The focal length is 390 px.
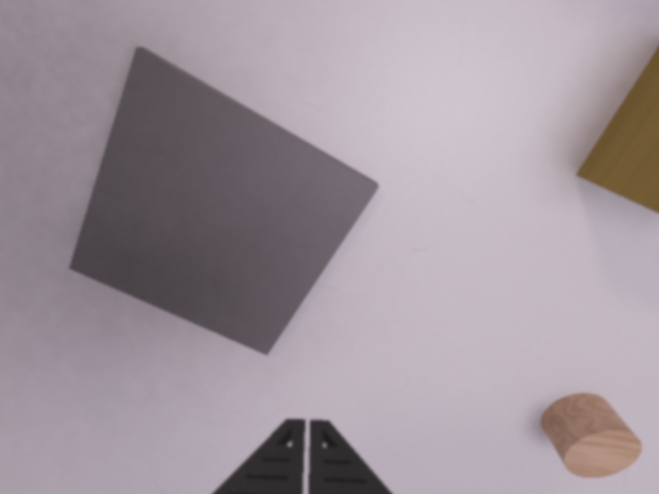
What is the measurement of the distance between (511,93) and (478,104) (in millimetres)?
10

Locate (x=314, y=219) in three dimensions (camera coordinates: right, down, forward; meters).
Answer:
(-0.006, -0.010, 0.145)

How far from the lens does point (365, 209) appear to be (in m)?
0.15

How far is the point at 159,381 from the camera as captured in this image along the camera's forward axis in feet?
0.60

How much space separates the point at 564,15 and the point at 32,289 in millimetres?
219

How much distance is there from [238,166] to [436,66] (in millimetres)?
72

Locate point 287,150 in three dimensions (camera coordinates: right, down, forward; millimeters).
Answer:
(-15, -32, 134)

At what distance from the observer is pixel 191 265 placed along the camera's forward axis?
15.1cm

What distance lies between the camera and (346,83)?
13.2 cm

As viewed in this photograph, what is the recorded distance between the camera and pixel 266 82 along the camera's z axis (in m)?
0.13

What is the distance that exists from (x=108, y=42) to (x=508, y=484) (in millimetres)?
280

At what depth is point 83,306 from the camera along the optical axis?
0.542 feet

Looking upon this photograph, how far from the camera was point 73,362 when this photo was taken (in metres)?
0.18

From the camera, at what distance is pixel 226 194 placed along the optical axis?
14.0cm
